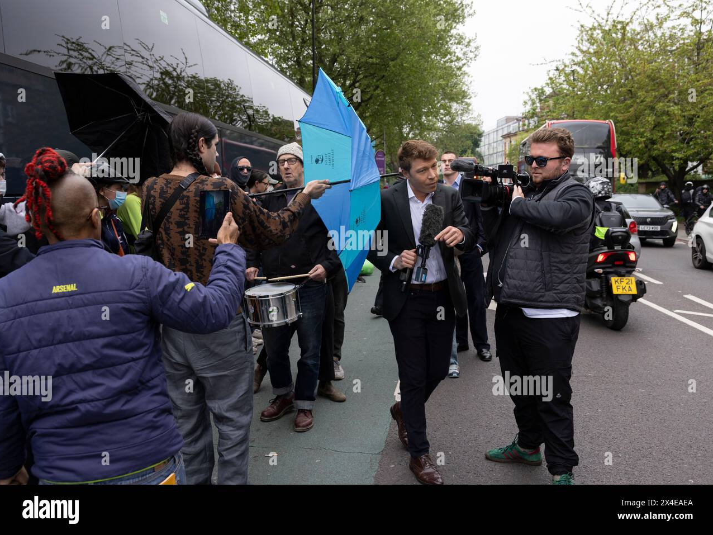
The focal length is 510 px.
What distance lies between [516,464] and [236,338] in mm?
2151

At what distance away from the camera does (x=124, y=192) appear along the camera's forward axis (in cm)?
391

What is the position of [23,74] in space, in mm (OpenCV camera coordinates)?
(-2598, -1503, 3945)

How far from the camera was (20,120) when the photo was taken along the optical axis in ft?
12.8

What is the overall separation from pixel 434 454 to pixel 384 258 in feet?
4.73

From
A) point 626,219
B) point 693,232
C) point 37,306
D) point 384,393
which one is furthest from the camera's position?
point 693,232

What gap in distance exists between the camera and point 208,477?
273 centimetres

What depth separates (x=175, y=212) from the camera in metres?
2.40

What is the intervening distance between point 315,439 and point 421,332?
1.28 meters

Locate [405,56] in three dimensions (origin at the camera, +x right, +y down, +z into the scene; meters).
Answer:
(2.30, -9.81, 23.46)

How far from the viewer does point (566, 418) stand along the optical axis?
2991 millimetres

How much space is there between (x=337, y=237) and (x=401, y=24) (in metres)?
22.8

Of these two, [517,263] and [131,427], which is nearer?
[131,427]

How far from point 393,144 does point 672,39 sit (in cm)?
1644

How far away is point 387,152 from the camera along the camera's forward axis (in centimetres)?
3634

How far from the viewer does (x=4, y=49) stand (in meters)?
3.78

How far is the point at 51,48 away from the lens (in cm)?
422

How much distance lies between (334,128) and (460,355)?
12.3ft

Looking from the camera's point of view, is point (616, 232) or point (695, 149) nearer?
point (616, 232)

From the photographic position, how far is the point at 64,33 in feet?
14.3

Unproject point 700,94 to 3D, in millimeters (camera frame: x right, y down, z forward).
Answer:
(14497, -7280, 21263)

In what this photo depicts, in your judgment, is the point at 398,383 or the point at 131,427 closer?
the point at 131,427

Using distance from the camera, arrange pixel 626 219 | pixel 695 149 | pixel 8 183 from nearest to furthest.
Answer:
pixel 8 183, pixel 626 219, pixel 695 149
